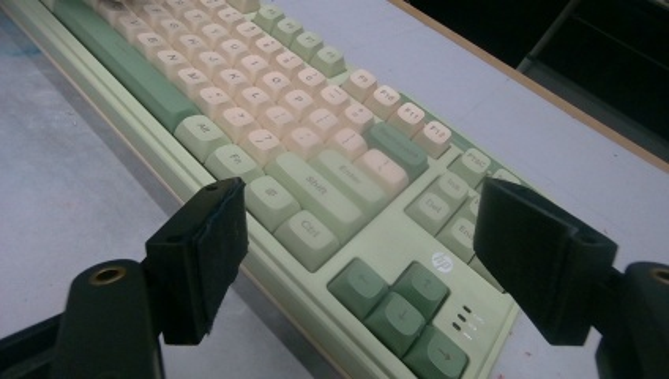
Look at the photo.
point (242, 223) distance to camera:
9.3 cm
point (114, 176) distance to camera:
16.2 cm
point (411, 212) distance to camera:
16.6 cm
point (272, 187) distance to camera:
14.8 cm
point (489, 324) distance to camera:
14.1 cm
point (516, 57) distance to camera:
147.7 cm
